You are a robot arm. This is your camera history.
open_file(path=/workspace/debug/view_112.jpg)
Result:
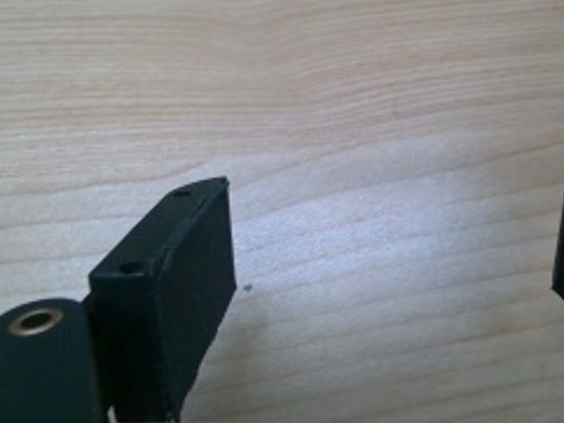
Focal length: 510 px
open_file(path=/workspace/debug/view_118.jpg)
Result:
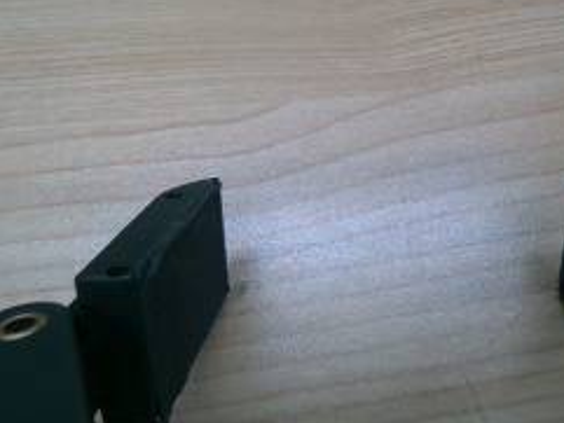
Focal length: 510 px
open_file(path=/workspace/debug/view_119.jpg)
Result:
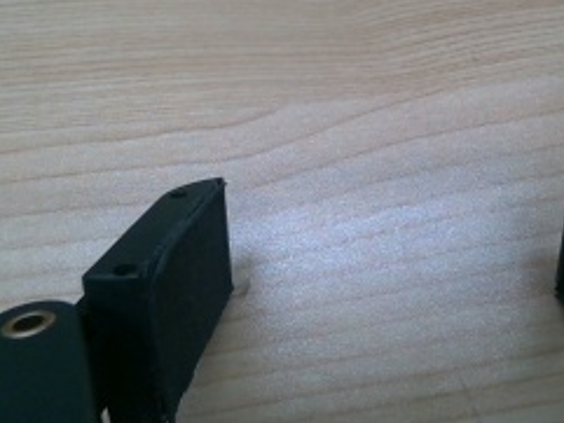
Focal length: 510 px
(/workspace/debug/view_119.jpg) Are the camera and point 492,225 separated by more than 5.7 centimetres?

yes

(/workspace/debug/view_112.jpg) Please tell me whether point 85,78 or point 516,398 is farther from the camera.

point 85,78

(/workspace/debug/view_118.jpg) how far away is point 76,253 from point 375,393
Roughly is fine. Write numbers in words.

seven centimetres

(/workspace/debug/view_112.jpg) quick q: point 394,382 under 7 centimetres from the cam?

no

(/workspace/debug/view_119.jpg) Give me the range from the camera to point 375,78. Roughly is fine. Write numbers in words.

thirteen centimetres

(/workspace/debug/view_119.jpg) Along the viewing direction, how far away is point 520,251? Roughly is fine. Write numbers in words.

ten centimetres

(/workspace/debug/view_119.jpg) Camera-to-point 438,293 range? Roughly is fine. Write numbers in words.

ten centimetres

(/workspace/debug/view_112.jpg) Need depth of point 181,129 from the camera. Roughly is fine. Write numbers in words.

fourteen centimetres

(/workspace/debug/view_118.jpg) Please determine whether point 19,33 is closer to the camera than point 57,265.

no

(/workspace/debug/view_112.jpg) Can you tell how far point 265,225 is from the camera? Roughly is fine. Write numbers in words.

thirteen centimetres

